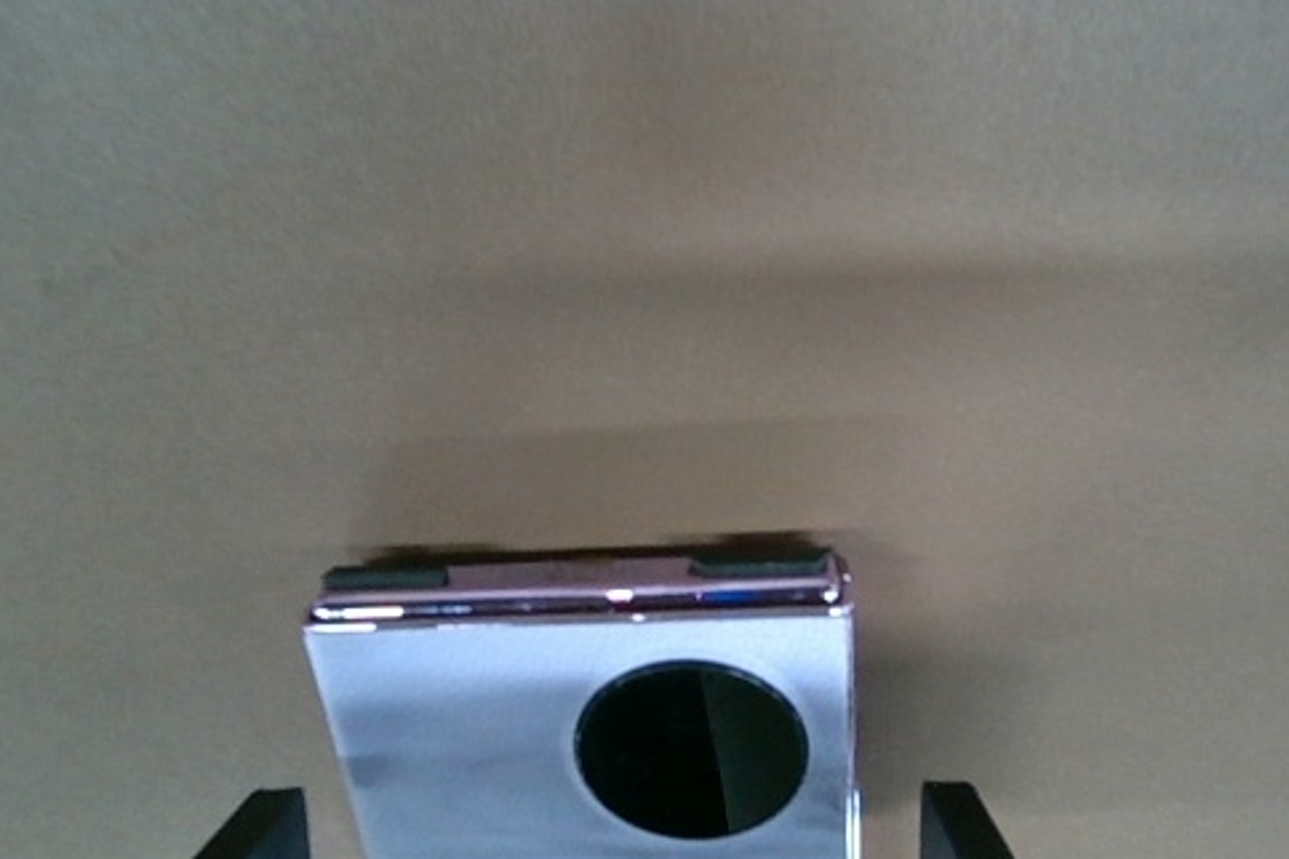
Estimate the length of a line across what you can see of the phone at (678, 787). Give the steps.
Actual size ≈ 7.3 cm
Edges: (351, 795), (855, 784)
Apparent size = √((855 - 351)² + (795 - 784)²) = 504 px
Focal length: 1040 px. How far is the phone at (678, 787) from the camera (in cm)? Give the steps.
Distance = focal length · actual size / apparent size = 1040 · 7.3 / 504 = 15.1 cm
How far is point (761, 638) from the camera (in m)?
0.134
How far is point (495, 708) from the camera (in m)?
0.141
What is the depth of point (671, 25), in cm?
11.5
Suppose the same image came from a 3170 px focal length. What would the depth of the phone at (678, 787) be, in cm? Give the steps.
Distance = focal length · actual size / apparent size = 3170 · 7.3 / 504 = 45.9 cm
